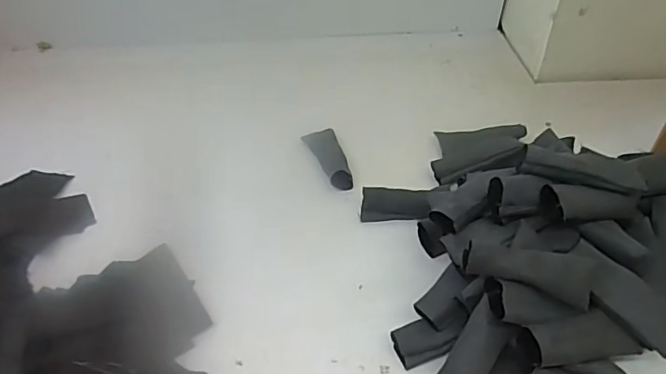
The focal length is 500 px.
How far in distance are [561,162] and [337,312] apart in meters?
0.245

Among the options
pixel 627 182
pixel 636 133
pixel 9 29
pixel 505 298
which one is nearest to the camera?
pixel 505 298

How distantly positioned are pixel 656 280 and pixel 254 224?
38.9 cm

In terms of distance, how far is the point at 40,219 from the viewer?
555mm

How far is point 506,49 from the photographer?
2.702ft

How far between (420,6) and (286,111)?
39.5 centimetres

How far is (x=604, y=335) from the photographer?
0.405 m

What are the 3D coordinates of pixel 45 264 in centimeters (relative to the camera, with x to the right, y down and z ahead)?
(-29.3, 7.9, 51.4)

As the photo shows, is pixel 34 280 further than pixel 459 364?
Yes

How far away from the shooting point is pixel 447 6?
2.998 ft

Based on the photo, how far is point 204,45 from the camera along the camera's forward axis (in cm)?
93.5

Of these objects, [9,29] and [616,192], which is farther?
[9,29]

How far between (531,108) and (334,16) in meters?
0.432

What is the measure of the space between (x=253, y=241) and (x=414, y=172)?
0.689ft

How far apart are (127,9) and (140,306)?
0.615 m

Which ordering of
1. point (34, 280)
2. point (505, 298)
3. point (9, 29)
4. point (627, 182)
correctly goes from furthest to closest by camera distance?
point (9, 29), point (34, 280), point (627, 182), point (505, 298)

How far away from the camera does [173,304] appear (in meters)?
0.475

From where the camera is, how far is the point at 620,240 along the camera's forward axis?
0.432m

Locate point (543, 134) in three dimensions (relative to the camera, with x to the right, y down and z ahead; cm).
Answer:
(24.3, -6.0, 58.1)

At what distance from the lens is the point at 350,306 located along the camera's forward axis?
48.5 cm

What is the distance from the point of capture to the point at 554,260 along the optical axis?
40.2 cm

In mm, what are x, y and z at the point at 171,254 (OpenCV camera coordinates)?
(-168, 70, 525)

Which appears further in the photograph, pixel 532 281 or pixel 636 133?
pixel 636 133
